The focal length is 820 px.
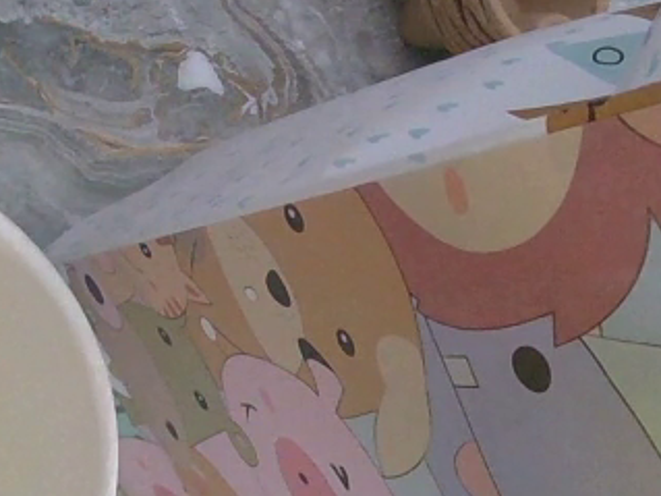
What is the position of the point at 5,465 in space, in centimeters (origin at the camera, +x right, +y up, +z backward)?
(-5.7, -3.8, -14.3)

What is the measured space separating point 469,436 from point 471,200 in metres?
0.05

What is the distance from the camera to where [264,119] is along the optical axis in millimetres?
360

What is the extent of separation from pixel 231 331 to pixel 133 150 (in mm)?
158

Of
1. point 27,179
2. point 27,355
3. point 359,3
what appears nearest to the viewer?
point 27,355

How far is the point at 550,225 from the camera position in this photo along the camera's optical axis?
0.331ft

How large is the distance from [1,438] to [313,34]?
10.94 inches

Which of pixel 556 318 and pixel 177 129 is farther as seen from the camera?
pixel 177 129

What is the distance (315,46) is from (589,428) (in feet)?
0.99

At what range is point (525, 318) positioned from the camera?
0.12m

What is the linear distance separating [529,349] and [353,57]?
0.30 m

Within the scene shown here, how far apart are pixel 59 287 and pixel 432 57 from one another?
1.119ft

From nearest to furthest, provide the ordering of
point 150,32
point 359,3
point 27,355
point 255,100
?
point 27,355, point 150,32, point 255,100, point 359,3

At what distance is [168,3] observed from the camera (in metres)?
0.34

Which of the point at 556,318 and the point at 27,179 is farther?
the point at 27,179

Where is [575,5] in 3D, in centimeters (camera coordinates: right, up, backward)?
(12.3, 12.1, -40.7)

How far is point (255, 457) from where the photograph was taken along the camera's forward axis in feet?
0.68

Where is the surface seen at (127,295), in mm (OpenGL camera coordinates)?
(-54, -13, -218)

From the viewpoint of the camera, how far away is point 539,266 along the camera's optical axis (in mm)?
105

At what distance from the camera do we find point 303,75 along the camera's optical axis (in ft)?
1.23

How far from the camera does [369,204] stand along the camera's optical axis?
0.13 meters

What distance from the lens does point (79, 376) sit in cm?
12.2

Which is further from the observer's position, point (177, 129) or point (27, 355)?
point (177, 129)
